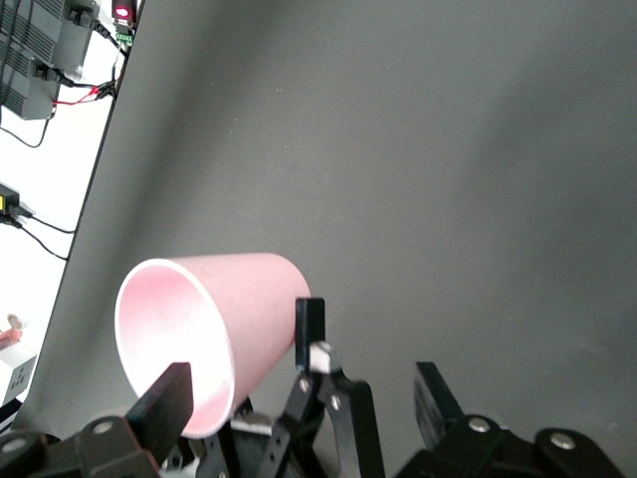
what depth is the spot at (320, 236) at around 62.5 centimeters
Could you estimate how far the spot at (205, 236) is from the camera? around 68.6 centimeters
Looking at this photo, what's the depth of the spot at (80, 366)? around 91.0 centimeters
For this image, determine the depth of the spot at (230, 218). around 66.0 centimeters
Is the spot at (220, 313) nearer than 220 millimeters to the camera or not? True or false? true
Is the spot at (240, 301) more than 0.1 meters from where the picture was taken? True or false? true
